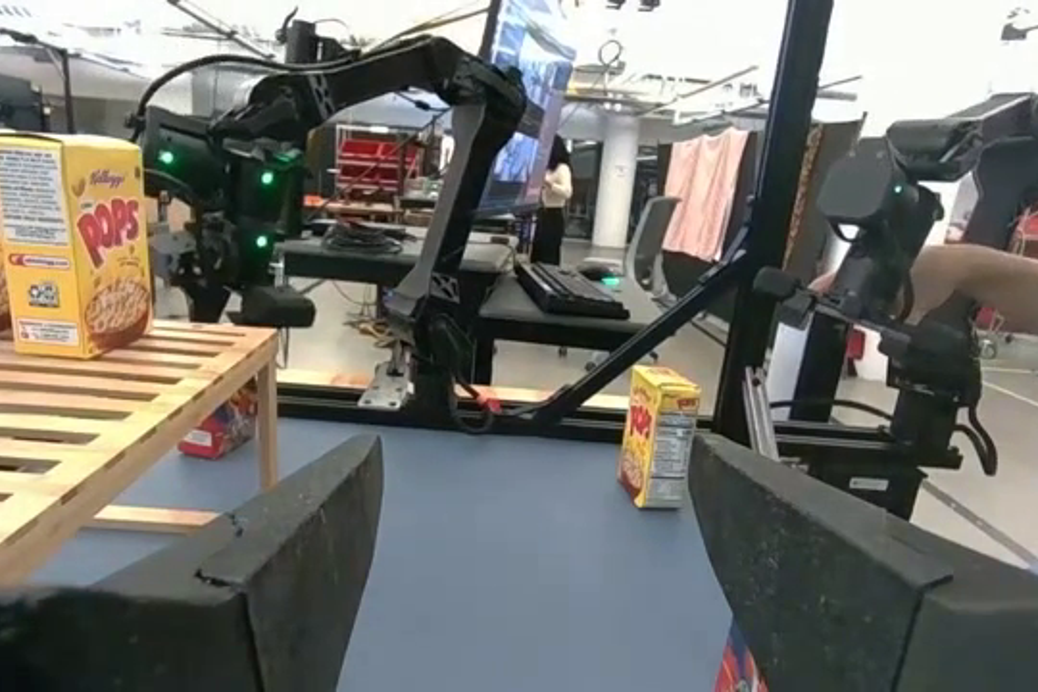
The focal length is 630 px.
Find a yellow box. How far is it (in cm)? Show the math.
Position in the image: (68, 173)
Edges: (66, 134), (82, 357)
Size in the image = √((82 - 66)² + (357 - 134)²) = 224 px
True size ≈ 12.2 cm
Distance = focal length × true size / size in the image = 630 × 12.2 / 224 = 34.3 cm
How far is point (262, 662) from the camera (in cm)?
6.3
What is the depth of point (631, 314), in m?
1.15
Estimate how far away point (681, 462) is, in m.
0.57
